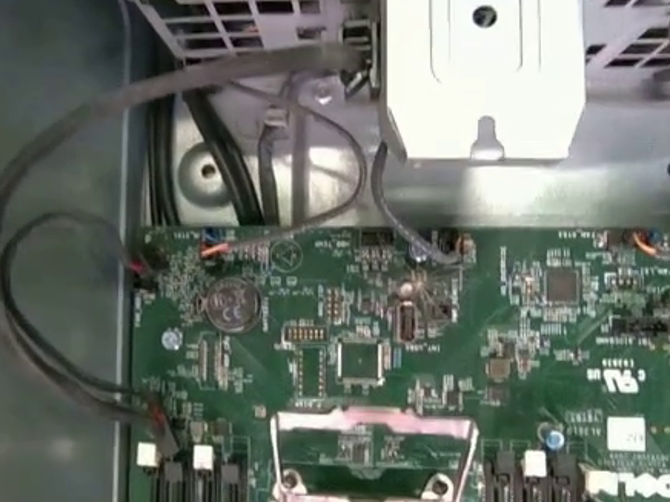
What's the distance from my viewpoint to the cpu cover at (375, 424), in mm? 228 millimeters
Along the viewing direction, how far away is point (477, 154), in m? 0.153 meters
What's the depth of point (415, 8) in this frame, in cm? 15.6 centimeters
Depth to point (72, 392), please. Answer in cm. 15.2 centimeters
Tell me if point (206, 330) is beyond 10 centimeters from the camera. Yes
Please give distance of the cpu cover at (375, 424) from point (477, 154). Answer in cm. 11.7 centimeters
